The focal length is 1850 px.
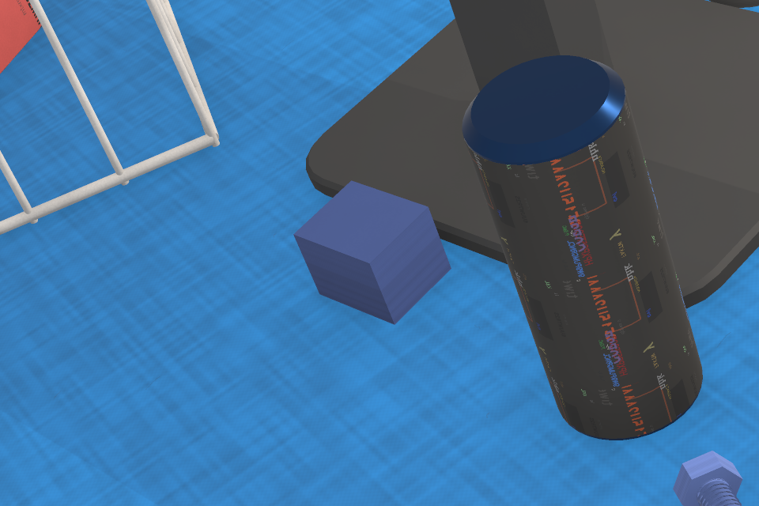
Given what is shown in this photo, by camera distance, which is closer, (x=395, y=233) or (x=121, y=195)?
(x=395, y=233)

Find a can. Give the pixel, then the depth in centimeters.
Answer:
(585,244), 58.6 centimeters

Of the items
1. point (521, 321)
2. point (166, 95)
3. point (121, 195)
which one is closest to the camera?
point (521, 321)

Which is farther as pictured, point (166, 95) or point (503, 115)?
point (166, 95)

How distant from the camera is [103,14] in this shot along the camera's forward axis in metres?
0.997

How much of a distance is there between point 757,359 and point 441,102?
0.724 feet

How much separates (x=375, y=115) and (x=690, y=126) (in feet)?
0.489

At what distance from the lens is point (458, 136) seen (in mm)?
797

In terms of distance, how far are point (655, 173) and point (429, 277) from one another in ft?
0.325

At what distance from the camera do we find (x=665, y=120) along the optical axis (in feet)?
2.496

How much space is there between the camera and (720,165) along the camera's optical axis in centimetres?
72.8

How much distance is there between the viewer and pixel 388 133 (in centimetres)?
81.4

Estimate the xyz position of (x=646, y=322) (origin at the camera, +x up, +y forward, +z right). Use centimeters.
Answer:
(-2.3, 61.2, 8.8)

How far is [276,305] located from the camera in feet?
2.504

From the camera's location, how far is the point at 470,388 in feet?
2.266

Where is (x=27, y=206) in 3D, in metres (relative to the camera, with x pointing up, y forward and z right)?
(0.021, 0.859, -0.163)

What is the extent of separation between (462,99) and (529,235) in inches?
9.34

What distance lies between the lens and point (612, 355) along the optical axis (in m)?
0.616
